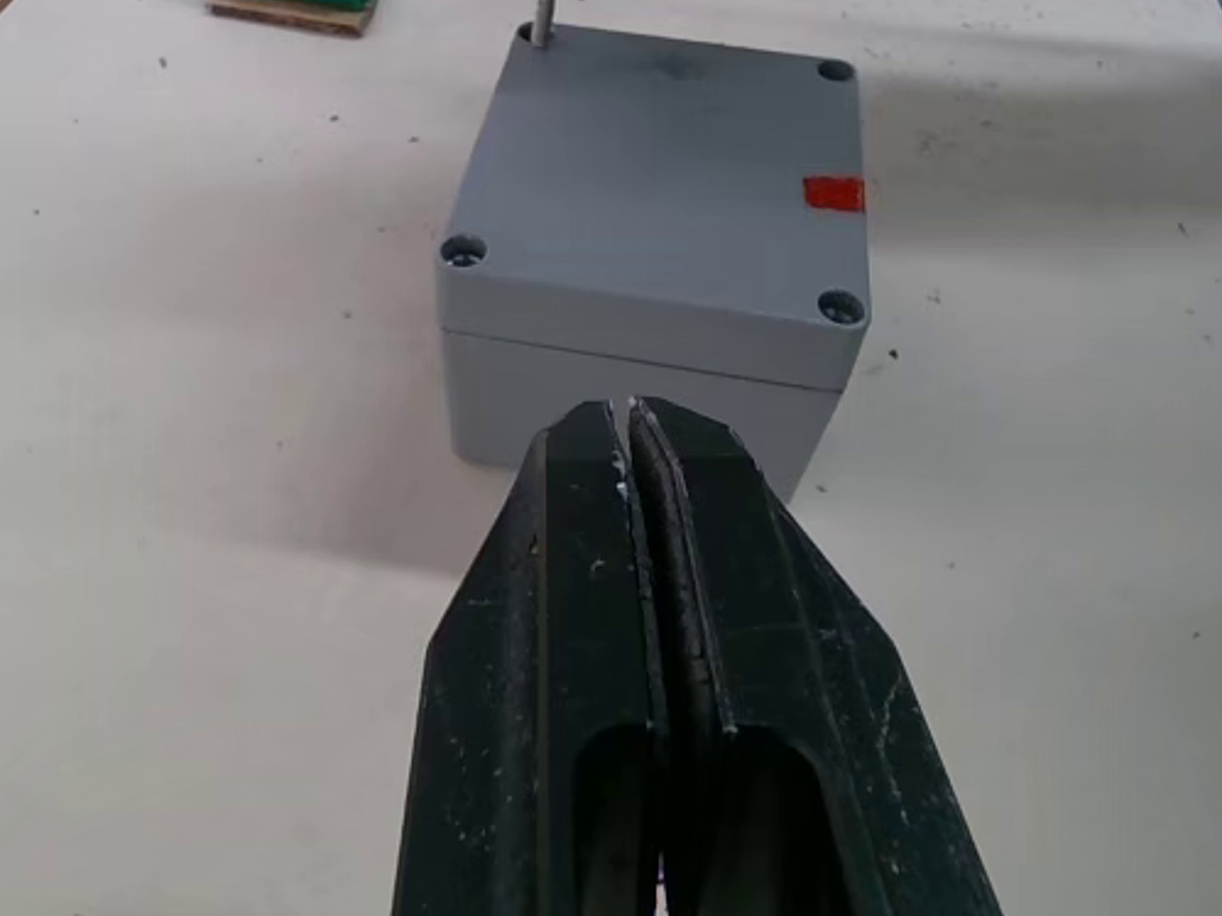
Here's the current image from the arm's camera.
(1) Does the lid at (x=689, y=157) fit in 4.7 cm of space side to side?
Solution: No
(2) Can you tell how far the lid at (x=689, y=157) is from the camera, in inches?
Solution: The depth is 6.7 in.
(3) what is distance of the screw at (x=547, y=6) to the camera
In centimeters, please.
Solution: 18.2 cm or so.
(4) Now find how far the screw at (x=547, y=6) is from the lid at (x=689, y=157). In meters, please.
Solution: It's about 0.042 m.
